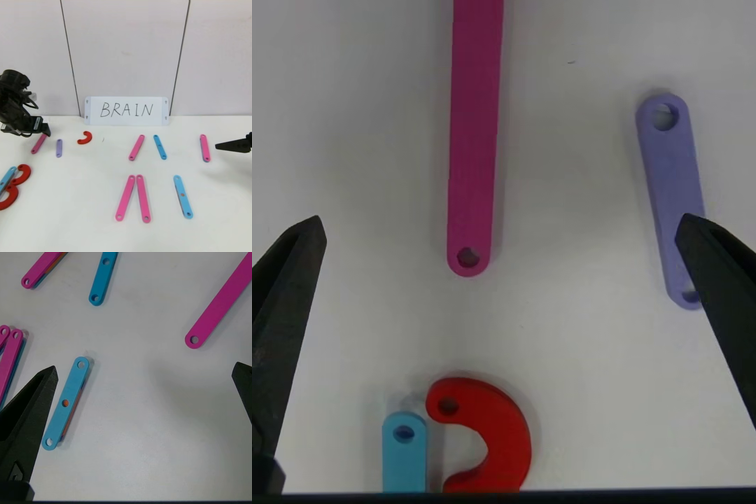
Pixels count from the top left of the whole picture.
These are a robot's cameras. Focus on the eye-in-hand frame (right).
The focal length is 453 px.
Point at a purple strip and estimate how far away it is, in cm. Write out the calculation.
Location: (670, 189)
Opposite edges: (651, 206), (702, 196)
Span in pixels = sqrt((702 - 651)^2 + (206 - 196)^2) = 52 px
Actual span: about 2.0 cm
Distance = focal length * actual span / span in pixels = 453 * 2.0 / 52 = 17.4 cm
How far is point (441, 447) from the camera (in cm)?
21.2
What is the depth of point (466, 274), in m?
0.183
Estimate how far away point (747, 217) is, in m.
0.182
